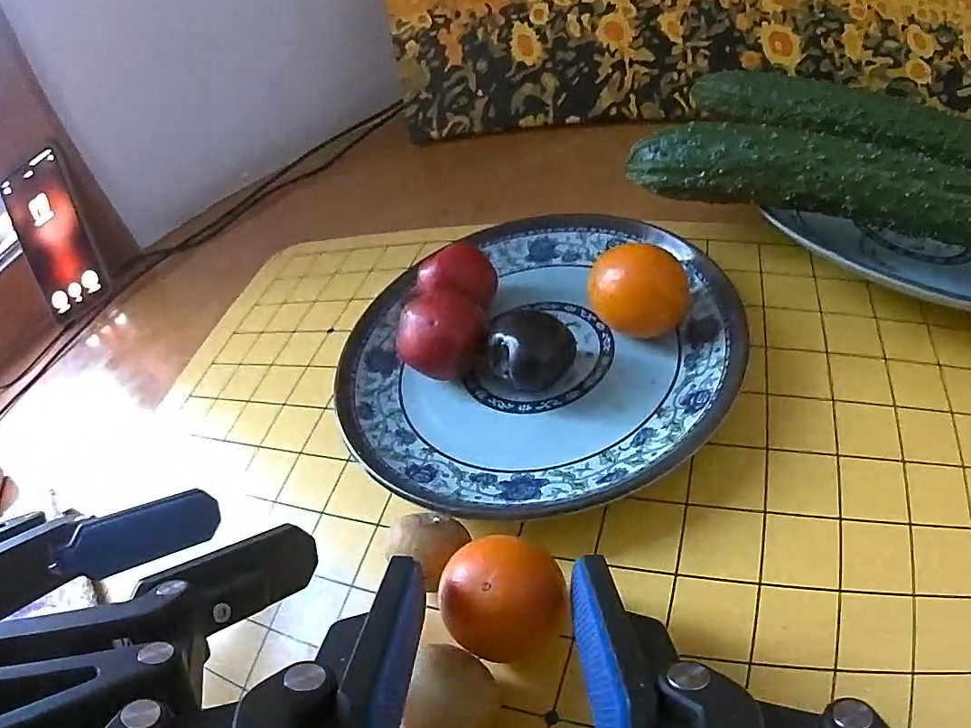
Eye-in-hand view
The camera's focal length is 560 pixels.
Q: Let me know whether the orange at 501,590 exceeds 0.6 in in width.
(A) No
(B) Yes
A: (B)
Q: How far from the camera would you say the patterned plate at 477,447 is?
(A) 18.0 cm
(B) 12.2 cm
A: (A)
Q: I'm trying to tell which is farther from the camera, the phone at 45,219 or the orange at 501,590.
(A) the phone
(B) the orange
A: (A)
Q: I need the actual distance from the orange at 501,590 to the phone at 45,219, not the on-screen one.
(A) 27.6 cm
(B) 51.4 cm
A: (B)
